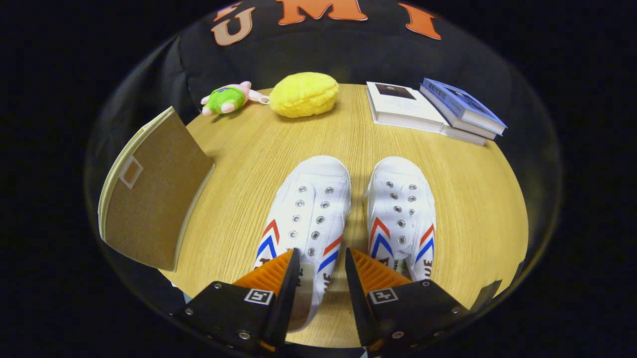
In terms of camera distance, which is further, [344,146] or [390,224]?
[344,146]

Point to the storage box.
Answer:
(154, 199)

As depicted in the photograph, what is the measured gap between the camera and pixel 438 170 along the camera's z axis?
0.764 feet

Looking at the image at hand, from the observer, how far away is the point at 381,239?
0.134 m

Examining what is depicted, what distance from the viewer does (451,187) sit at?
8.32 inches

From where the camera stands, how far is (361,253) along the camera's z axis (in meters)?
0.127

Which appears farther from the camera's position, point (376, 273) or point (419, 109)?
point (419, 109)

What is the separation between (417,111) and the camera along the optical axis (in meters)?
0.295

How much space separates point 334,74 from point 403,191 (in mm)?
644

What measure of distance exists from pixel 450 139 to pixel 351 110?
251mm

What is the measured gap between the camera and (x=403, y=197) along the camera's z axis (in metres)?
0.161

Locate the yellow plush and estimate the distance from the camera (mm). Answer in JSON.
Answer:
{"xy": [305, 94], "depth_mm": 277}

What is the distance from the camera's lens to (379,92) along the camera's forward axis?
14.27 inches

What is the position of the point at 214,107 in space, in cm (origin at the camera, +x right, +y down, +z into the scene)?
(-34.2, -27.8, 36.9)

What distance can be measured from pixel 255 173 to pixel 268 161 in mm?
36

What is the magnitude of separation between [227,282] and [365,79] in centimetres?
79.8

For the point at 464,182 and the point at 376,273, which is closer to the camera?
the point at 376,273

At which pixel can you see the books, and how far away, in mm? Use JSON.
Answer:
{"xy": [405, 106], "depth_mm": 310}

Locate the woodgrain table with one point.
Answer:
(477, 199)

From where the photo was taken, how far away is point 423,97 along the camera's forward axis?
359mm

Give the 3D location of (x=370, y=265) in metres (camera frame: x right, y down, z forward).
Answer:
(0.036, 0.072, 0.110)
